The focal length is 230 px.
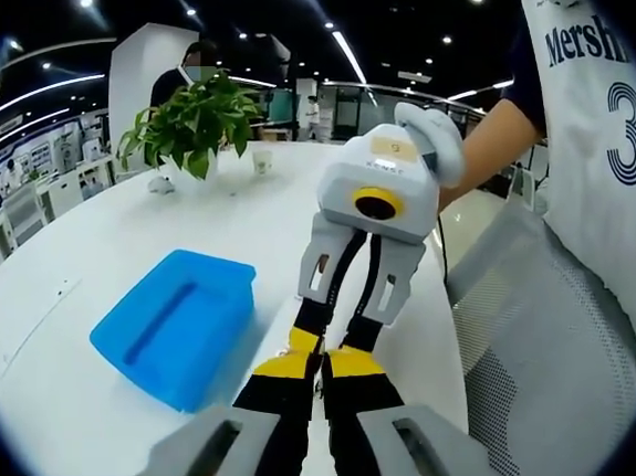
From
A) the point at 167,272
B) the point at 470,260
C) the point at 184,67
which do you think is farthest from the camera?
the point at 184,67

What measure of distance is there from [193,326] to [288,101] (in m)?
1.758

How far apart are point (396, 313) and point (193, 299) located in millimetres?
239

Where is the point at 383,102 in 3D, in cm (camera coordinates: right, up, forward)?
(172.4, 361.7, 527.7)

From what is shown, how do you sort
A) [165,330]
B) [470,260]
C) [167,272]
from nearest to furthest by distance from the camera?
[165,330] < [167,272] < [470,260]

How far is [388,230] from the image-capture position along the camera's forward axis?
0.480ft

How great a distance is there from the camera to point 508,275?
0.217 metres

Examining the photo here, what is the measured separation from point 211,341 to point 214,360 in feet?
0.074

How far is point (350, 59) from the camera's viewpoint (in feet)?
13.219

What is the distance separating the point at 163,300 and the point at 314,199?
1.405 feet

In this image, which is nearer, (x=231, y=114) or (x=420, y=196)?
(x=420, y=196)

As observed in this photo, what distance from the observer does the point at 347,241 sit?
0.165m

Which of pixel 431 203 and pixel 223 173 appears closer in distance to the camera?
pixel 431 203

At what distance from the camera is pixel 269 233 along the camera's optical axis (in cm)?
41.7

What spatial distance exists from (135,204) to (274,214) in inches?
17.87

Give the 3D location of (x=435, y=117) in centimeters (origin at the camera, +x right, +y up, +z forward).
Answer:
(6.9, 7.2, 11.2)

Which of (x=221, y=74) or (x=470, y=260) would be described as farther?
(x=221, y=74)

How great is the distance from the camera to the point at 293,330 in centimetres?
15.0

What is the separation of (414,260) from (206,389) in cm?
20.6

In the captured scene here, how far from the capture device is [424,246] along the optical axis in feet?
0.513

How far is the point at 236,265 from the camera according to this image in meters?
0.246

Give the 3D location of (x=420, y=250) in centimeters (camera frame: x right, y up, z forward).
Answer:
(7.4, -0.8, 15.6)

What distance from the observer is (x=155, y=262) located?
1.035 feet
